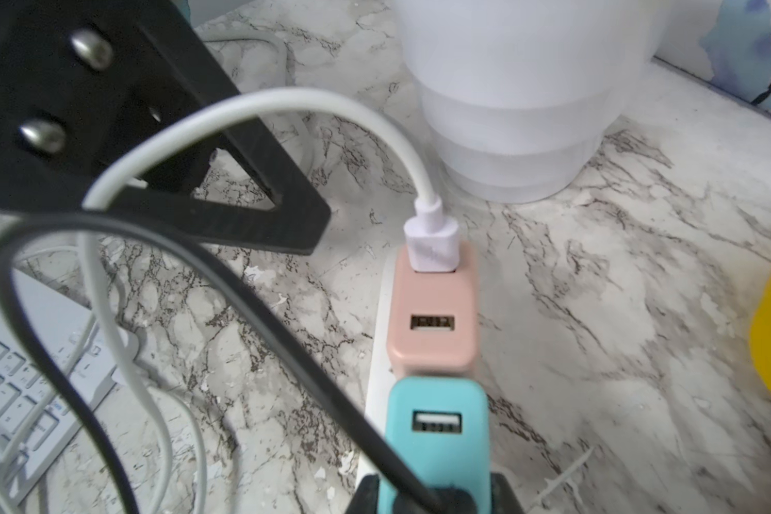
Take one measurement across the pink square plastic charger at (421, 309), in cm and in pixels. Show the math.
Actual size ≈ 2.5 cm
Opposite edges: (391, 310), (478, 309)
Apparent size = sqrt((478 - 391)^2 + (310 - 309)^2) = 87 px
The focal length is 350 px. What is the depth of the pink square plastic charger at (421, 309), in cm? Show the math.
Distance from the camera = focal length * actual size / apparent size = 350 * 2.5 / 87 = 10.1 cm
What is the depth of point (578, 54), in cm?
12.2
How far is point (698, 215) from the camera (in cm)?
18.7
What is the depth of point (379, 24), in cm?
32.8
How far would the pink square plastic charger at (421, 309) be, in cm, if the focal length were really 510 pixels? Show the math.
Distance from the camera = focal length * actual size / apparent size = 510 * 2.5 / 87 = 14.7 cm
